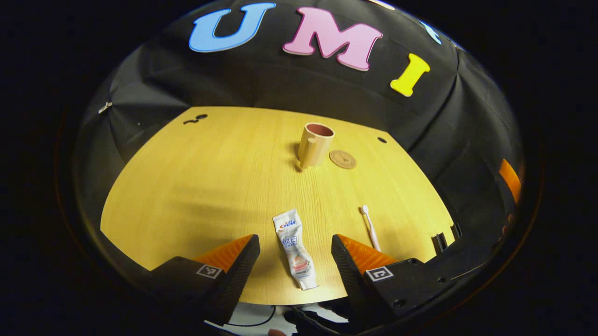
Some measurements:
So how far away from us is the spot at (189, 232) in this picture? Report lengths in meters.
Roughly 0.199 meters.
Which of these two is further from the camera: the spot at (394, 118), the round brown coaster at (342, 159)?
The spot at (394, 118).
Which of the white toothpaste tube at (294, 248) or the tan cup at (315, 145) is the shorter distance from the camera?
The white toothpaste tube.
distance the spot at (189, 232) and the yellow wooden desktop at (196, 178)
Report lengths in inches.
Roughly 5.9 inches.
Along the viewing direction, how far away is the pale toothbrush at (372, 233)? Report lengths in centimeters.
Roughly 26.1 centimeters.
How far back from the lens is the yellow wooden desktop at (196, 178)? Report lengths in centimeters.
Roughly 29.3 centimeters.
